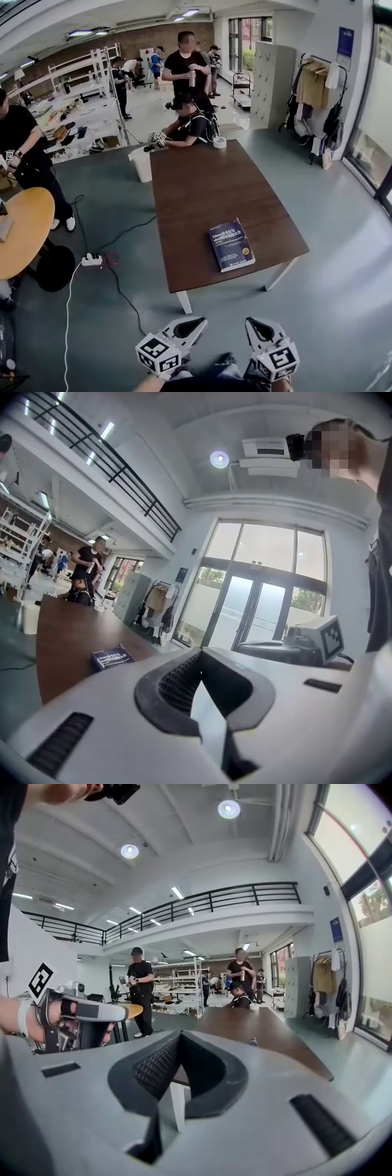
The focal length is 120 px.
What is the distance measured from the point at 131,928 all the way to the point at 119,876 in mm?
2583

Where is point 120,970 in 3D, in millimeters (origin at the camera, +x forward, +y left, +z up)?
(6316, 4738, 582)

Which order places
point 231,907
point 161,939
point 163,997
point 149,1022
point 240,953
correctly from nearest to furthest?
point 149,1022 < point 240,953 < point 231,907 < point 161,939 < point 163,997

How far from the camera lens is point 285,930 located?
340.5cm

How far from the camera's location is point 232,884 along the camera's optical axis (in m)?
2.83

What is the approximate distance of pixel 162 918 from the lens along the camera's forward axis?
374.9 cm

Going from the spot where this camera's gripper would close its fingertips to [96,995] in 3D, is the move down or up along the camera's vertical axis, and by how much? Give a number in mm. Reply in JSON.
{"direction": "down", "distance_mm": 423}

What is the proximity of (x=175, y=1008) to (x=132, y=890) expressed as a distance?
5197 mm

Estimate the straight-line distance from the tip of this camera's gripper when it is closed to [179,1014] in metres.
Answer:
3.75

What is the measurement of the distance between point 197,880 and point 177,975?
3320mm

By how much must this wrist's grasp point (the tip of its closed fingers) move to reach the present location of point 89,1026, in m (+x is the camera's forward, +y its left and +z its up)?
(0.026, 0.149, -0.030)

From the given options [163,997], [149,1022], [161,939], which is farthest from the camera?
[163,997]

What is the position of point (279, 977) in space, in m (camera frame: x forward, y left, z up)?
(5.101, -4.062, 0.097)

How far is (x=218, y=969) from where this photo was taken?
7.21 m

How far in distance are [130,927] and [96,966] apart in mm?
3171

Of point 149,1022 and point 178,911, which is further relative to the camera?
point 178,911

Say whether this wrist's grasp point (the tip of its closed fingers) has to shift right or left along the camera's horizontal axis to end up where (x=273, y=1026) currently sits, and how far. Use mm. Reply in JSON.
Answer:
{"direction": "right", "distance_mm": 686}

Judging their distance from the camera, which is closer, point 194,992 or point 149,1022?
point 149,1022

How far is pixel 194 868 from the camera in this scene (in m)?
3.00

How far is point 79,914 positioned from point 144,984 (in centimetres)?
793.5

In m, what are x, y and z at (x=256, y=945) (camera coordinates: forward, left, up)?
(4.340, -2.446, 1.373)

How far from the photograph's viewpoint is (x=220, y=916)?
8.888ft

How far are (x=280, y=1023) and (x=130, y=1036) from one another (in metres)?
2.56

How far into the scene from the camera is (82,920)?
15.569 feet

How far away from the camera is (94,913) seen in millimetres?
4396

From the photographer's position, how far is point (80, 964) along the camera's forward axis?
153.75 inches
